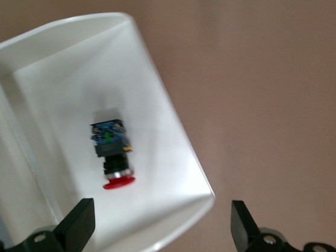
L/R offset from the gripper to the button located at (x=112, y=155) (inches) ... 3 left
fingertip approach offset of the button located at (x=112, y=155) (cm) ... 13
